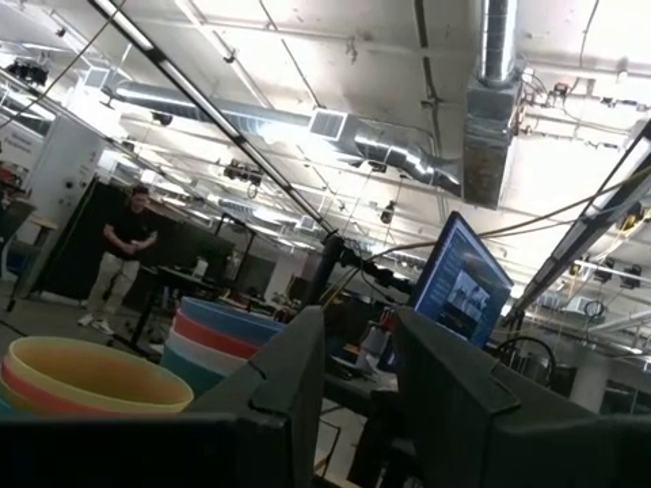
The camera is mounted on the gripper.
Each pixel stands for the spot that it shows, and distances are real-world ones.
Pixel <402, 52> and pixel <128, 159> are 13ft apart.
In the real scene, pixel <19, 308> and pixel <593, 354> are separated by 20ft, point to point.
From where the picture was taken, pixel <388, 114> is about 13ft away.
